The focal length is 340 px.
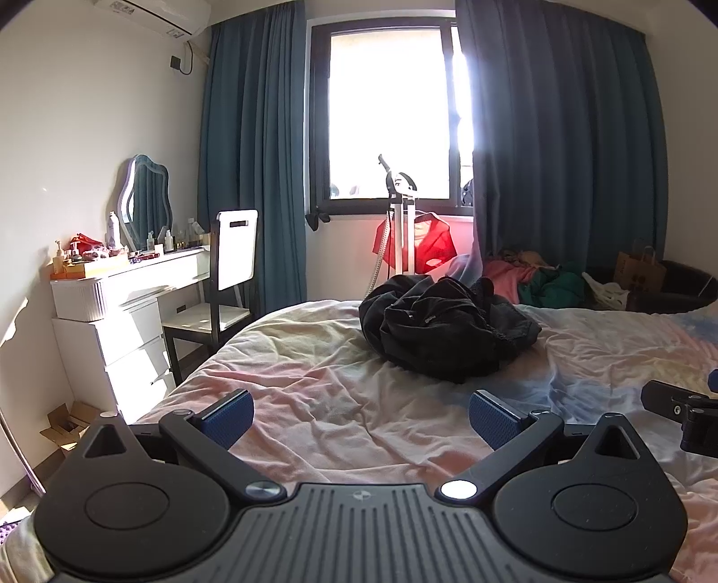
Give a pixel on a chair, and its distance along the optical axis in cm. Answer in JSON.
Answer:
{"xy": [223, 284], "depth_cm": 146.1}

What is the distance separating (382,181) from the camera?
203.2 centimetres

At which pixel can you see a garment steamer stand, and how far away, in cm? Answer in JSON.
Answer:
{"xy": [400, 224], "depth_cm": 142.5}

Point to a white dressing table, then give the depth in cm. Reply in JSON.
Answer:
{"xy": [126, 305], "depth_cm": 109.3}

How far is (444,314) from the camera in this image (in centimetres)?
62.0

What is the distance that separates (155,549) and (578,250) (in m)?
2.127

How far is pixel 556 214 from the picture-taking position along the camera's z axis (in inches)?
65.47

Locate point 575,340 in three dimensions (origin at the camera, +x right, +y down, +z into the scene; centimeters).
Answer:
(49.7, 6.6, 68.2)

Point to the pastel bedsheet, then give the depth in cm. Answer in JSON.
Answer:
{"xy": [314, 386], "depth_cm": 53.2}

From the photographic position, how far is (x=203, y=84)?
178.3 cm

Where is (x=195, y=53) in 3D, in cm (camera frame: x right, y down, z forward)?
(-117.1, -179.8, 159.4)

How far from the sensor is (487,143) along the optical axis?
1561 mm

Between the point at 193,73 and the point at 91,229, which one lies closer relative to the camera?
the point at 91,229

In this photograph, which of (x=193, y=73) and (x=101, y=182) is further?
(x=193, y=73)

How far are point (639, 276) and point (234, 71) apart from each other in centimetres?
288.0

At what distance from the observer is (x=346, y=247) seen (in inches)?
80.50

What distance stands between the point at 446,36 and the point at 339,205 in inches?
55.74

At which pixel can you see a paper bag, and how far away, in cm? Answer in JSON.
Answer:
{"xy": [640, 269], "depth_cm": 141.9}

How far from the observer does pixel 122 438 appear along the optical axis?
69 millimetres

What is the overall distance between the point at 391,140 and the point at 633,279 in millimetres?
1708

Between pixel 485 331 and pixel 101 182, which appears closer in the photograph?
pixel 485 331

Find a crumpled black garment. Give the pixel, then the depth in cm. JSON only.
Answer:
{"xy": [444, 328], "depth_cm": 58.0}

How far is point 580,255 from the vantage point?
1.676 metres
